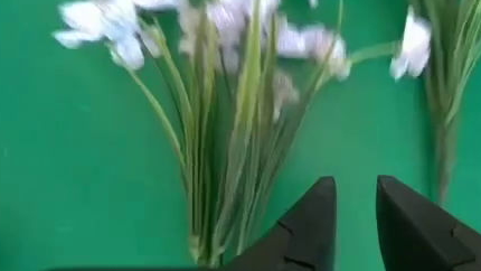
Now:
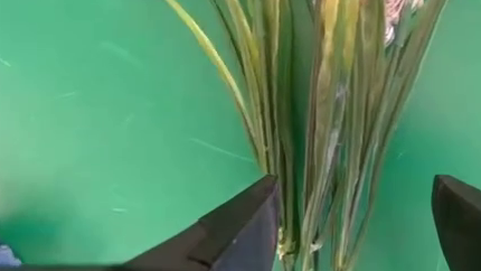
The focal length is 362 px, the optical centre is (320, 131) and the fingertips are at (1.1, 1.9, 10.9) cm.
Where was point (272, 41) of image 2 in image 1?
[204, 115]
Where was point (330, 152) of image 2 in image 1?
[235, 183]
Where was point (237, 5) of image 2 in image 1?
[183, 90]
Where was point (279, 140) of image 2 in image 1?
[202, 177]
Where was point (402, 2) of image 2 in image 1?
[284, 96]
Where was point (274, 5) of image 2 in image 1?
[208, 94]
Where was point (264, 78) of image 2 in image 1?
[197, 137]
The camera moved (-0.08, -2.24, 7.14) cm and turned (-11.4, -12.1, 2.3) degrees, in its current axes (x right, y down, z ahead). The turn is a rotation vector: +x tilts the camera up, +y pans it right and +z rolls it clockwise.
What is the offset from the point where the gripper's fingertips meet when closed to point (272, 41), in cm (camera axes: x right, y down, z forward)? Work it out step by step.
Match in image 1: (204, 115)
Lens distortion: small
With the camera's turn undone = (204, 115) rotated by (11.4, 12.1, -2.3) degrees = (280, 46)
Disparity in x = 280 - 272 = 8 px, too small to triangulate
Depth ~ 12.8 cm
Right of the camera = (x - centre x) * depth / focal length = (272 - 320) * 12.8 / 362 = -1.7 cm
Down from the camera = (y - centre y) * depth / focal length = (41 - 131) * 12.8 / 362 = -3.2 cm
From the fingertips = (right, down, depth) - fingertips = (-1.7, -3.2, 12.8) - (1.1, 1.9, 10.9) = (-2.8, -5.1, 1.9) cm
Between the fingers? no
